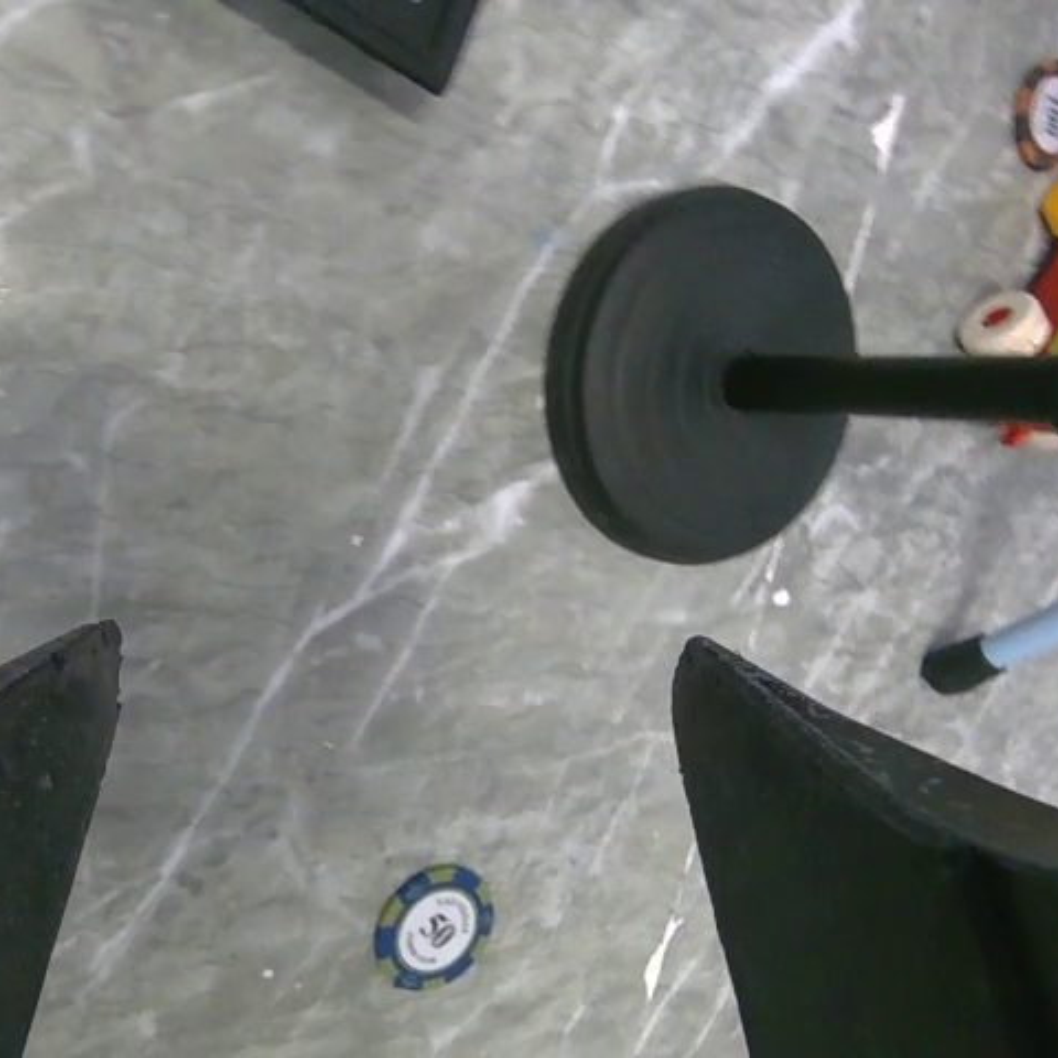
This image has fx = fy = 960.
Could you tell me the width of the poker chip at <437, 913>?
[1] 29.2 cm [2] 7.6 cm [3] 3.9 cm [4] 14.9 cm
3
